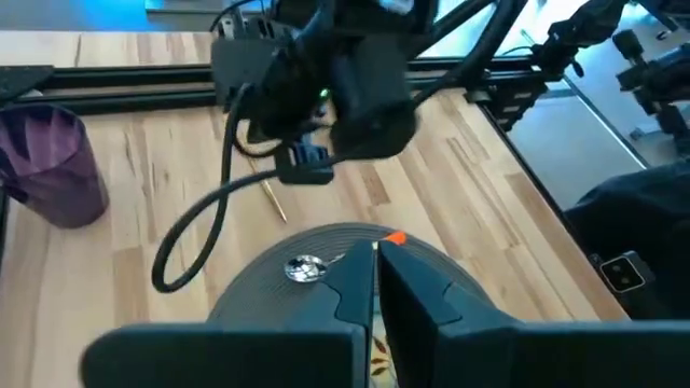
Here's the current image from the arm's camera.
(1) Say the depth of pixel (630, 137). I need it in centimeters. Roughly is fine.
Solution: about 231 centimeters
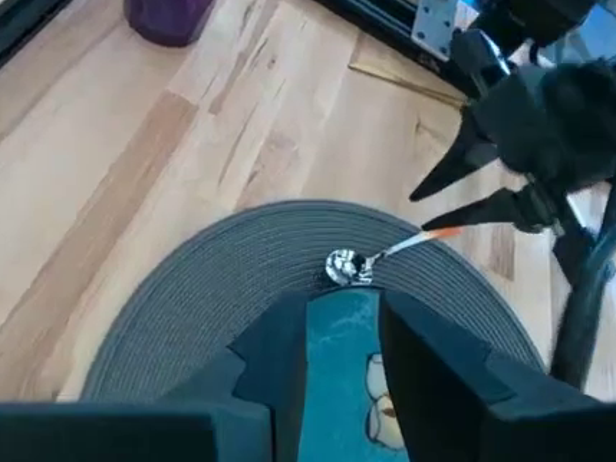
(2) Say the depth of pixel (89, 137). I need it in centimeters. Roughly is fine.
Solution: about 32 centimeters
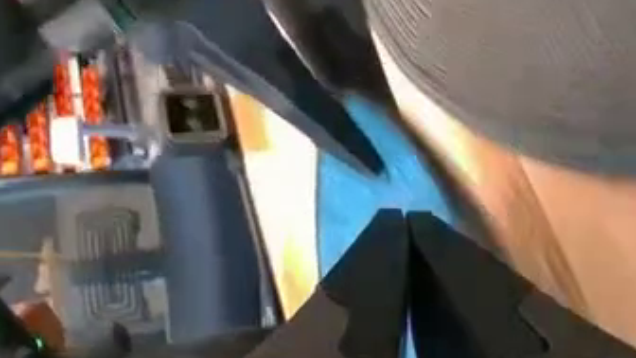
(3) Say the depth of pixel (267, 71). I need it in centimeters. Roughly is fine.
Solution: about 17 centimeters
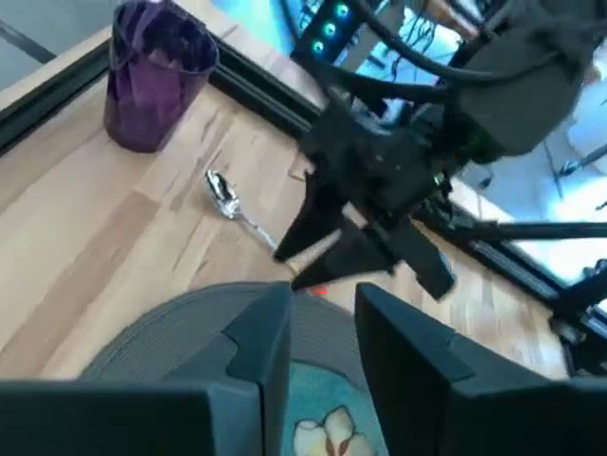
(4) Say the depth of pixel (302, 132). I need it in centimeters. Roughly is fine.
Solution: about 55 centimeters
